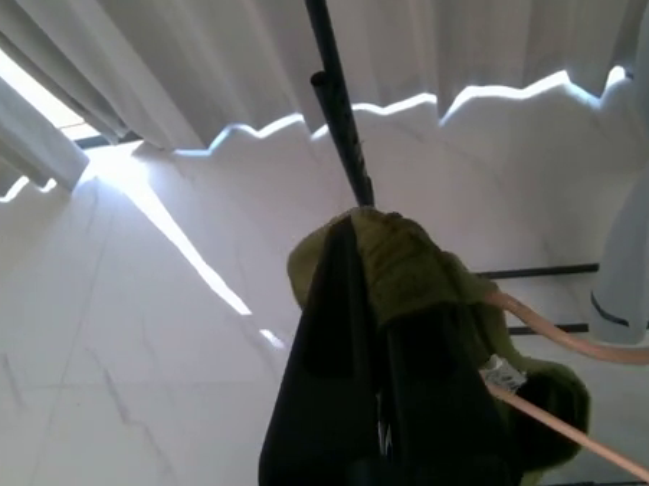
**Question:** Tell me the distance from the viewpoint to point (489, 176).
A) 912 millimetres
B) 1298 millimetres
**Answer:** B) 1298 millimetres

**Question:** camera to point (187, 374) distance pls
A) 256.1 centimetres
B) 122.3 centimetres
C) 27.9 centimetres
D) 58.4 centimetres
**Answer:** B) 122.3 centimetres

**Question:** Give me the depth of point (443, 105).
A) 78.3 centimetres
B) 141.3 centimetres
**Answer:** B) 141.3 centimetres

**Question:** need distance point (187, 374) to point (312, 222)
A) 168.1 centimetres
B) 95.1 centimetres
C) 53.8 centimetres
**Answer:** C) 53.8 centimetres

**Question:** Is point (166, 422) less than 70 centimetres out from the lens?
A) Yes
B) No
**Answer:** B) No

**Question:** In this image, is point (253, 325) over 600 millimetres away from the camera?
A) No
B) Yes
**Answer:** B) Yes

